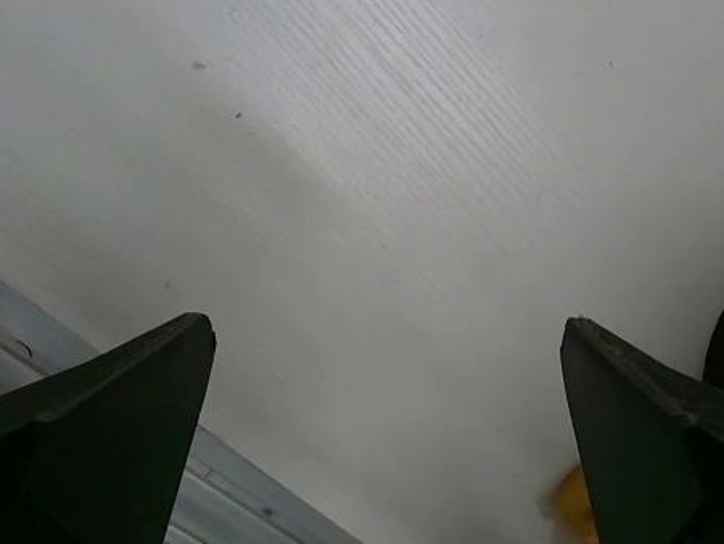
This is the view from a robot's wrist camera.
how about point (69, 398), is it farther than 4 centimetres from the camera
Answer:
yes
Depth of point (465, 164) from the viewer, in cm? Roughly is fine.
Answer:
about 33 centimetres
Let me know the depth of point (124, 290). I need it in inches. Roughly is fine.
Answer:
about 12 inches
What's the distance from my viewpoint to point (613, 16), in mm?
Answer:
about 332 millimetres
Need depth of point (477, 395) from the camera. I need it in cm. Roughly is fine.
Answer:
about 36 centimetres
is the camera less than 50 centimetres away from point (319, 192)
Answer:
yes
